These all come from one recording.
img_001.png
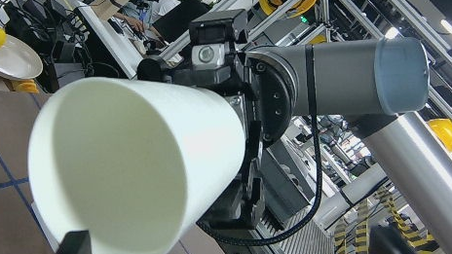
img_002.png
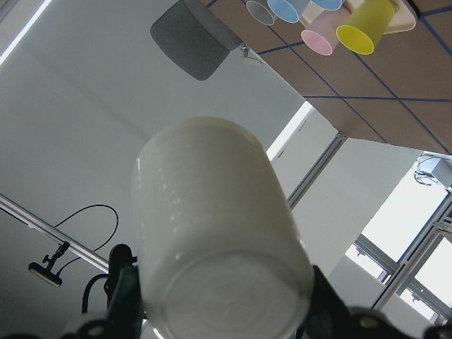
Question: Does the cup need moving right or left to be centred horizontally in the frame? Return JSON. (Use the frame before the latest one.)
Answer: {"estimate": "right"}

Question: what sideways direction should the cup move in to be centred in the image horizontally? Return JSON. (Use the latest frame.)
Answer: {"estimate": "left"}

